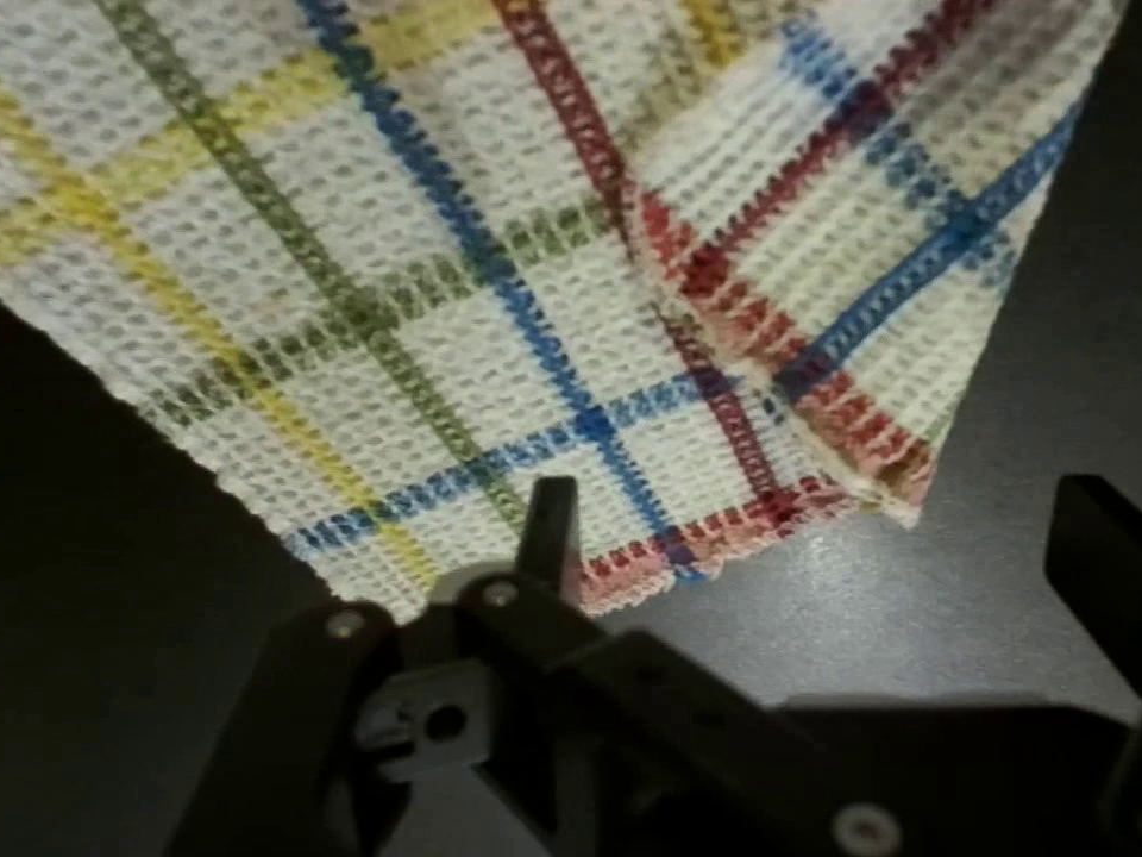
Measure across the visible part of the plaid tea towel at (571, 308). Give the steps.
Real size ≈ 18.9 cm
Endpoints: (8, 308), (999, 308)
Size in the image = 999 - 8 = 991 px
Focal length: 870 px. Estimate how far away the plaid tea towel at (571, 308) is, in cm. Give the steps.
Distance from the camera = focal length · real size / size in the image = 870 · 18.9 / 991 = 16.6 cm
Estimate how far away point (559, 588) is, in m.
0.127
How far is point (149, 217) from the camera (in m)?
0.155
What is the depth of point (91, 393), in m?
0.176
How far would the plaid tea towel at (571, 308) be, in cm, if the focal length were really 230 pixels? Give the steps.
Distance from the camera = focal length · real size / size in the image = 230 · 18.9 / 991 = 4.4 cm
